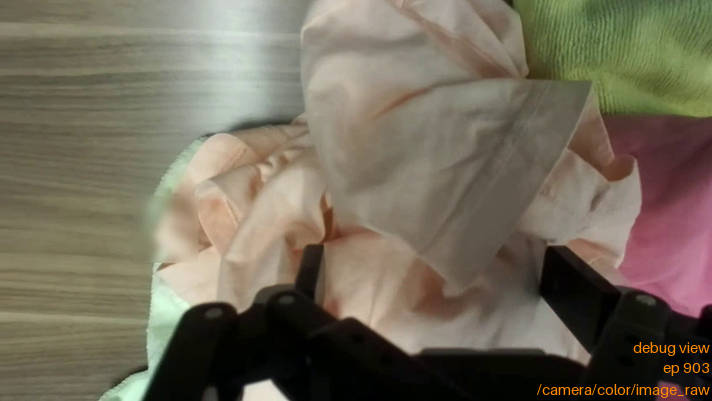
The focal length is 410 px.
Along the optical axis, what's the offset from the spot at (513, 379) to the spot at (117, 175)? 0.147 metres
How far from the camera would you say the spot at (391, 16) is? 0.174 metres
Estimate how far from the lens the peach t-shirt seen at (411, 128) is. 0.158 metres
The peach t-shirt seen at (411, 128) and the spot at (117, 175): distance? 0.176 metres
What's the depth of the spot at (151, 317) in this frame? 0.238 metres
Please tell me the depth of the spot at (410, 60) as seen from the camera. 0.166 metres
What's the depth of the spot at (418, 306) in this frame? 0.162 metres
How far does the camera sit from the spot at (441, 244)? 0.153 metres
